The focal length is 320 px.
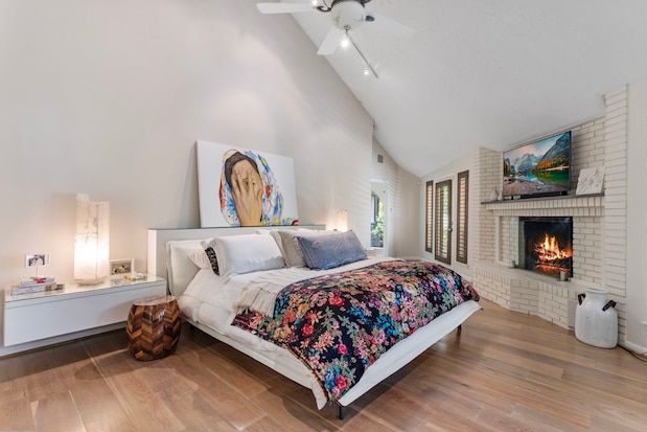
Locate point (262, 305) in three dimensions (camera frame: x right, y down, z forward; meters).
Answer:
(-0.42, 0.62, 2.23)

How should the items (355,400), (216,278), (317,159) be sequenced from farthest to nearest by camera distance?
(317,159) > (216,278) > (355,400)

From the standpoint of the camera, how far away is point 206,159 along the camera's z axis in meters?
3.62

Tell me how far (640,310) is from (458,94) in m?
2.93

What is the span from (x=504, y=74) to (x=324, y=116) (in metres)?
2.55

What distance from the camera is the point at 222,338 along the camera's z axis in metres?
2.60

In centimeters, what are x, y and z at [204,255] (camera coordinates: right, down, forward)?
(-112, 37, 301)

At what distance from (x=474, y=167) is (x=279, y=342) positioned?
177 inches

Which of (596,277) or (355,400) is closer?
(355,400)

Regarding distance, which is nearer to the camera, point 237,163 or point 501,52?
point 501,52

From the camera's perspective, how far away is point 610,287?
294 centimetres

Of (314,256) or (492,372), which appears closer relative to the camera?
(492,372)

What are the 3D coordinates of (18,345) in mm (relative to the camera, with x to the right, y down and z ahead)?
(-2465, 1046, 2615)

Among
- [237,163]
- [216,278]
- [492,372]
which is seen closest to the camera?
[492,372]

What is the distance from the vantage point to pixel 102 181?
2.98 meters

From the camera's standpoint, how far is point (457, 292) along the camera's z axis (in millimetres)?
2880

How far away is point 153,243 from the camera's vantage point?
3206 millimetres

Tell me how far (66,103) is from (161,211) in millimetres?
1218

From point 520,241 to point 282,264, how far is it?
134 inches

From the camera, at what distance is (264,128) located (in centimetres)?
426

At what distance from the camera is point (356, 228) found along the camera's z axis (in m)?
5.66

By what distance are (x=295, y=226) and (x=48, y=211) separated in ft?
8.46

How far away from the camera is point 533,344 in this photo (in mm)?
2881
